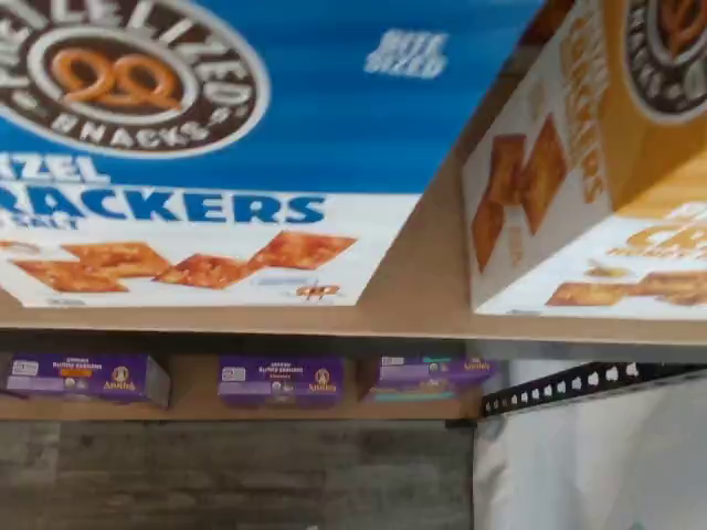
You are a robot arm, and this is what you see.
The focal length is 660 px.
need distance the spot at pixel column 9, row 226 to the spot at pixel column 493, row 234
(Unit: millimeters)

178

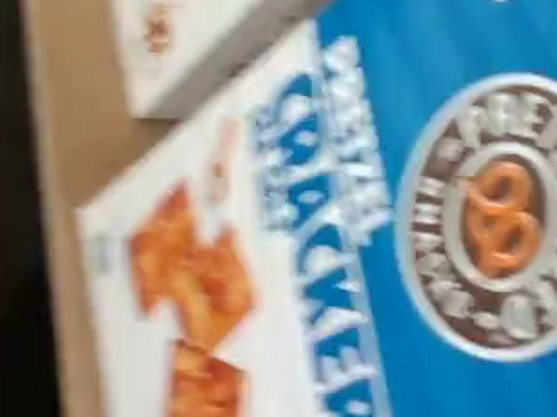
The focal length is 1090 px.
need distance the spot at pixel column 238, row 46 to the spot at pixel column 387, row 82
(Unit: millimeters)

117

